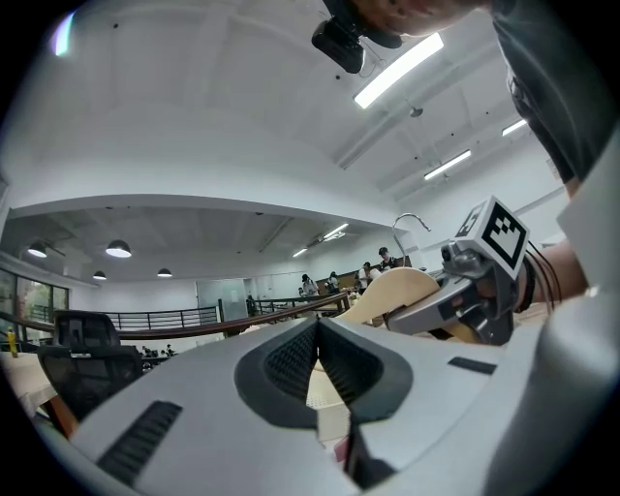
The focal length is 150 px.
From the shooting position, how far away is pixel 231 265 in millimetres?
5342

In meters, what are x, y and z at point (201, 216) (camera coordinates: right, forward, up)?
(-3.063, 3.402, 0.844)

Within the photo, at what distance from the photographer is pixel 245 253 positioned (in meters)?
5.770

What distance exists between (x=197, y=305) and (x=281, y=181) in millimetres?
5408

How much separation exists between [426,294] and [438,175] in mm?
4889

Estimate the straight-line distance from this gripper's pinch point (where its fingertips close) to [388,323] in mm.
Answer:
90

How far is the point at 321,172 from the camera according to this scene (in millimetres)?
2425

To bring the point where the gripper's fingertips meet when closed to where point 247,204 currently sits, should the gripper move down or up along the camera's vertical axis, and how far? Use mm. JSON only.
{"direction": "up", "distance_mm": 525}

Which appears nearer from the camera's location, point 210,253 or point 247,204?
point 247,204

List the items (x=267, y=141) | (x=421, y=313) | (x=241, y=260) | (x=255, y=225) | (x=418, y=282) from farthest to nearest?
(x=241, y=260) → (x=255, y=225) → (x=267, y=141) → (x=418, y=282) → (x=421, y=313)

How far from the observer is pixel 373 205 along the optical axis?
3.160 m

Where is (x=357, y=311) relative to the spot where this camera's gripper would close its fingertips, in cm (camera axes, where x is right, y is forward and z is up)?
(4.7, 5.4, -2.4)

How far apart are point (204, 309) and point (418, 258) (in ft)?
24.813

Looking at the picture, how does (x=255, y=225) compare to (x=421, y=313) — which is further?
(x=255, y=225)

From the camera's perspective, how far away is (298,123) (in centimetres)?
205.9

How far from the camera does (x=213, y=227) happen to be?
402.5 cm

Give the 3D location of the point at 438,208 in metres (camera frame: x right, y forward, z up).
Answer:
(3.702, 3.456, 1.135)

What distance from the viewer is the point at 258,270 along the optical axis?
5.832 metres

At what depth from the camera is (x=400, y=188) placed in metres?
3.798

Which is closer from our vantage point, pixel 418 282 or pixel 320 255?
pixel 418 282

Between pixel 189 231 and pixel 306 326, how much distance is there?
17.793 ft

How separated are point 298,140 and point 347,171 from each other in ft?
4.009

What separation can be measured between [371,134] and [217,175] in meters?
2.580

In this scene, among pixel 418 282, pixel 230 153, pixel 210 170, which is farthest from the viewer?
pixel 230 153

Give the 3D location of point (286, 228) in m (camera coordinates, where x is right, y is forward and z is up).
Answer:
(-0.920, 5.015, 0.666)

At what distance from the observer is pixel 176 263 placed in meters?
4.166

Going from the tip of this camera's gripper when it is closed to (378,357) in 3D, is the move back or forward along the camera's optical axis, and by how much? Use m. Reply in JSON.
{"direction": "back", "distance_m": 0.059}
